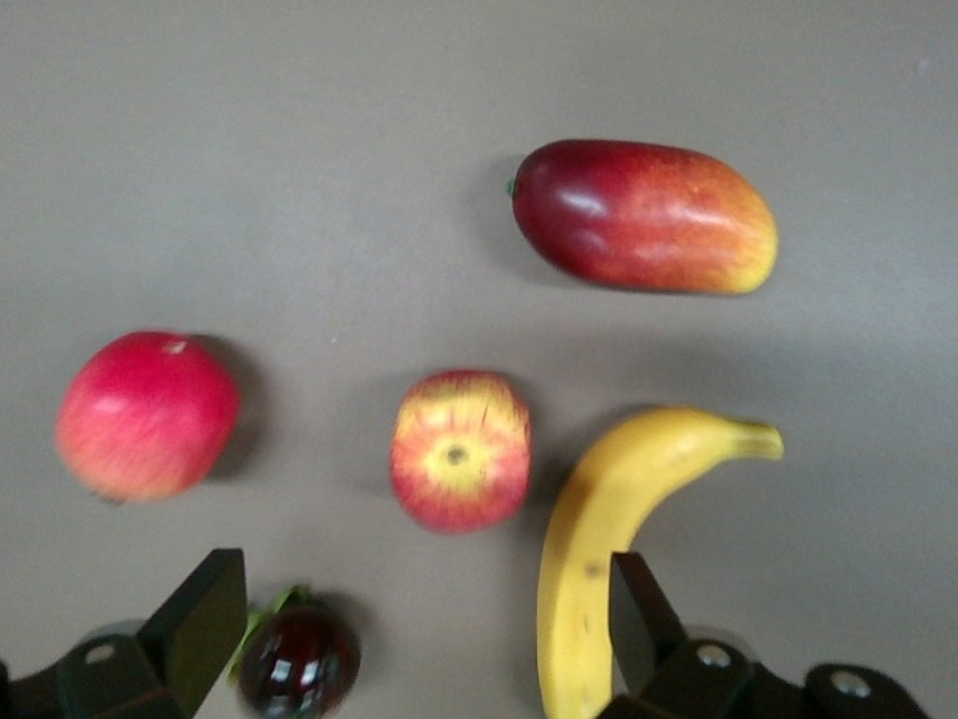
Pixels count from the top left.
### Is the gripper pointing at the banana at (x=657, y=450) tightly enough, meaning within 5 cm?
Nope

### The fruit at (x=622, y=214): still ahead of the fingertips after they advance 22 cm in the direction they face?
Nope

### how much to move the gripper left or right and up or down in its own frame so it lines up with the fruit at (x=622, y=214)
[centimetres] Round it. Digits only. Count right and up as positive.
[8, 11]

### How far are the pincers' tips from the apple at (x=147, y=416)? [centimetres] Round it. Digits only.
17

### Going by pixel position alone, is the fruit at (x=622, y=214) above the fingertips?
Yep

